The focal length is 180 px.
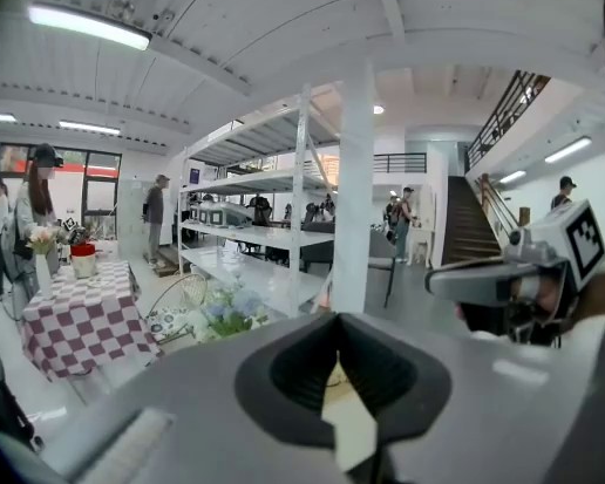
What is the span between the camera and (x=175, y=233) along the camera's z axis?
4.549m

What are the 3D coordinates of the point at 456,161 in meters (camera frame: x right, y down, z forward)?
(6.512, -3.424, 5.344)

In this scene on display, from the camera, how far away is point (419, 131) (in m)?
5.670

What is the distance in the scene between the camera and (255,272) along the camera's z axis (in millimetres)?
1726

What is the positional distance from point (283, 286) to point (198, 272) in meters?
1.766

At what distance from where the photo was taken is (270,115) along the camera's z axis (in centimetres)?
105.1

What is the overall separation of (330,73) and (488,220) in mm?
4549

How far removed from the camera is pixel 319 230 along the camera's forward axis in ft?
5.503

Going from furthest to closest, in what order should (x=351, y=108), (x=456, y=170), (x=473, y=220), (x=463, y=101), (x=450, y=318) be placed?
(x=456, y=170) > (x=463, y=101) > (x=473, y=220) > (x=450, y=318) > (x=351, y=108)

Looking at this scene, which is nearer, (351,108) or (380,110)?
(351,108)

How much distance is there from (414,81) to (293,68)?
574.2cm

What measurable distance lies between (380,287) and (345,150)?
5.899 ft

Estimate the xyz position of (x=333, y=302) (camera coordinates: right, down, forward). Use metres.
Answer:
(0.243, 0.502, 1.402)

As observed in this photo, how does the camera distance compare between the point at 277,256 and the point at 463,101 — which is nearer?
the point at 277,256

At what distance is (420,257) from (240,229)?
3.358m

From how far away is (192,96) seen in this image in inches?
80.26

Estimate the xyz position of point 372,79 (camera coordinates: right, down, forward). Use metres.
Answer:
(0.555, -1.423, 1.091)

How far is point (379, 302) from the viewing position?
1804 mm

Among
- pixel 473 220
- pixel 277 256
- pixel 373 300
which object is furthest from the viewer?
pixel 473 220

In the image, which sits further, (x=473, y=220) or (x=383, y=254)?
(x=473, y=220)

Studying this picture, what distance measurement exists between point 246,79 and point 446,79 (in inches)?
237.59

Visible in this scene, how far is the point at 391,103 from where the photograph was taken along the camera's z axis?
17.379 ft

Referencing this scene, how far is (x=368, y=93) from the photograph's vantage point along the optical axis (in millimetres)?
1077
